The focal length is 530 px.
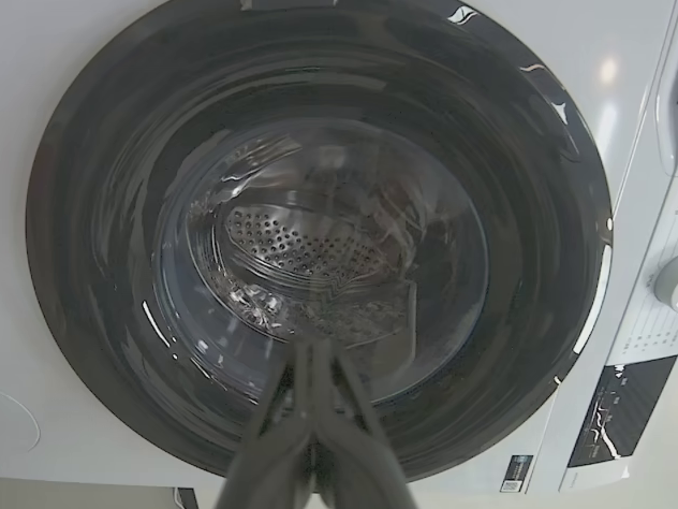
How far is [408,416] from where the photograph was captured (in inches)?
21.23

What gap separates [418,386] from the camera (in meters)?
0.540

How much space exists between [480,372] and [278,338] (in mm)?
216

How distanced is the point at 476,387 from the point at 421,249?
0.493 feet

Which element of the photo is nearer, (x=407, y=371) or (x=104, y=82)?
(x=104, y=82)

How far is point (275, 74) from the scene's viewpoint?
1.279ft

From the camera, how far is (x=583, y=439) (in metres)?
0.609

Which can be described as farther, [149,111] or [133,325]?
[133,325]

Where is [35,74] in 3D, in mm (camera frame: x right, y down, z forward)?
(-245, -145, 414)

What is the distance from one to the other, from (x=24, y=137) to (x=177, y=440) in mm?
346

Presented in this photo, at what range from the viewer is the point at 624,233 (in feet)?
1.567

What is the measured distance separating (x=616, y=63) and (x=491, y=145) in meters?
0.113

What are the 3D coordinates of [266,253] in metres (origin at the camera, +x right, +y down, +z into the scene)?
(-0.075, -0.001, 0.534)

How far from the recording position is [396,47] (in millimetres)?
365

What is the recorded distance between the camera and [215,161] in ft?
1.494

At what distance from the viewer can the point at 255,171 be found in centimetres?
47.6

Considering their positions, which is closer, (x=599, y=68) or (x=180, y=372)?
(x=599, y=68)

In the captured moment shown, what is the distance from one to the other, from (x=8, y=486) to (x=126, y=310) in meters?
0.485

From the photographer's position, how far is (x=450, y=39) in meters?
0.367

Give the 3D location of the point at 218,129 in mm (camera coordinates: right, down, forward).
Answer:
(-99, -102, 428)

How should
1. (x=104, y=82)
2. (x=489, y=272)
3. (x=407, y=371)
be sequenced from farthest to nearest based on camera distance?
(x=407, y=371), (x=489, y=272), (x=104, y=82)

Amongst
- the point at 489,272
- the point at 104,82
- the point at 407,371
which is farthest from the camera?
the point at 407,371

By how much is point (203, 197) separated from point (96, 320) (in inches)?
6.42
